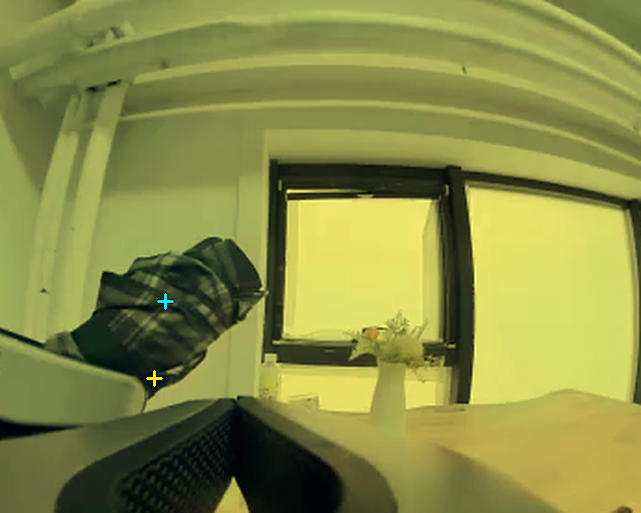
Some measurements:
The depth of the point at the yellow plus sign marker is 0.14 m.
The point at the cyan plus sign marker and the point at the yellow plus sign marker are 0.05 m apart.
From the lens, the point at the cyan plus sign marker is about 0.15 m away.
